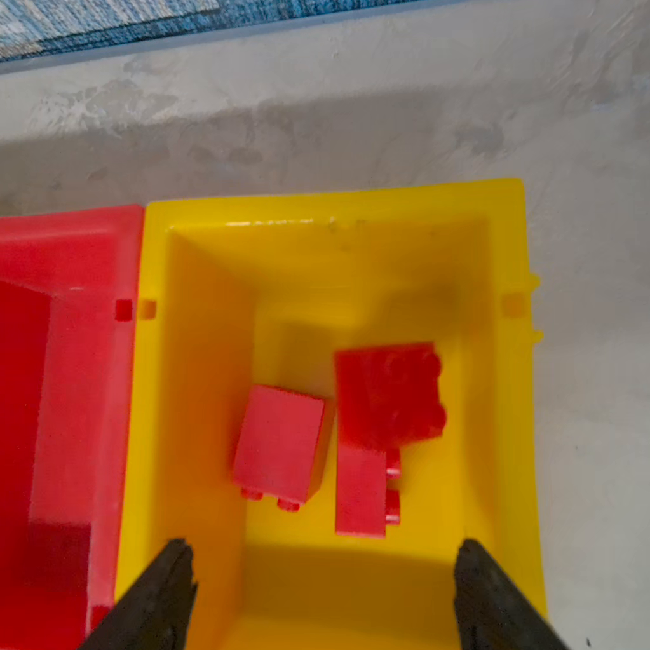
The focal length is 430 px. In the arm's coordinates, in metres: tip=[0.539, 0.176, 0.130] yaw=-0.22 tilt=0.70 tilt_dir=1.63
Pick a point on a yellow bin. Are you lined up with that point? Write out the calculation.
Yellow bin: at (509, 380)
Spot straight below the gripper: (359, 516)
Error right in the picture ≈ 0.047 m
Error up in the picture ≈ 0.041 m
Picture right, in the arm's axes = (cos(yaw), sin(yaw)) = (cos(-0.22), sin(-0.22)) = (0.976, -0.218)
Picture up, in the arm's axes = (-sin(yaw), cos(yaw)) = (0.218, 0.976)
Move = error right · picture right + error up · picture up = 0.047 · (0.976, -0.218) + 0.041 · (0.218, 0.976) = (0.055, 0.030) m
Goal = tip + move = (0.539, 0.176) + (0.055, 0.030) = (0.594, 0.206) m
Length of the move = √(0.055² + 0.030²) = 0.063 m
Lined up (within 0.02 m)? 0.063 ≥ 0.02, so no
